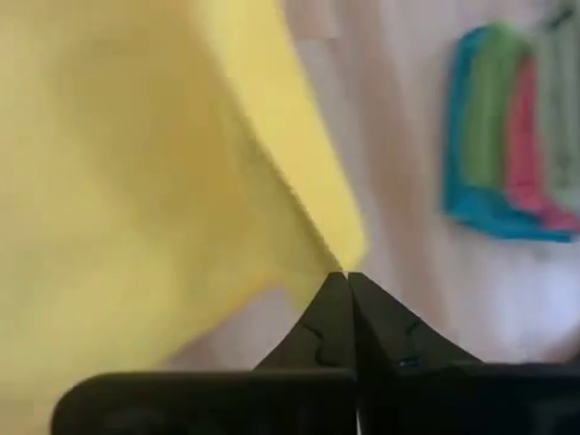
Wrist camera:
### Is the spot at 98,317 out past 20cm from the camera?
No.

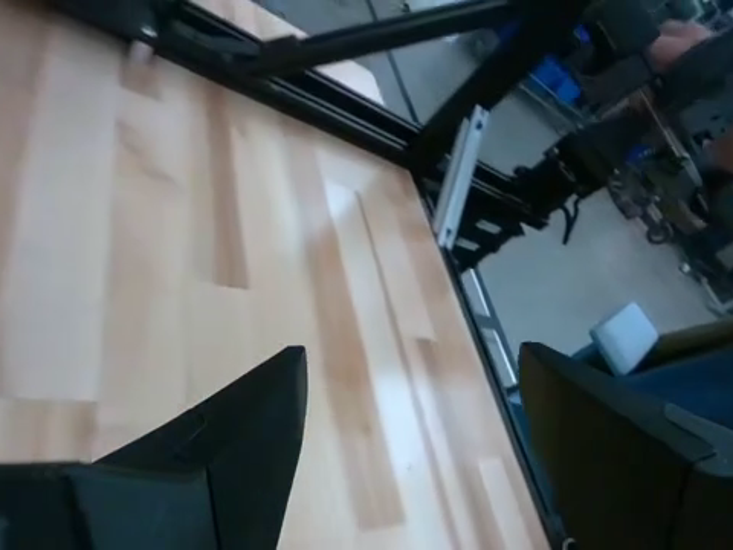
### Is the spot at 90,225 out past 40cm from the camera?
No.

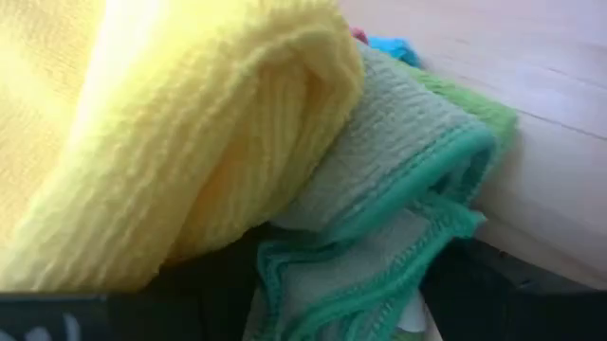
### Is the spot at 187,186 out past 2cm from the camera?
Yes.

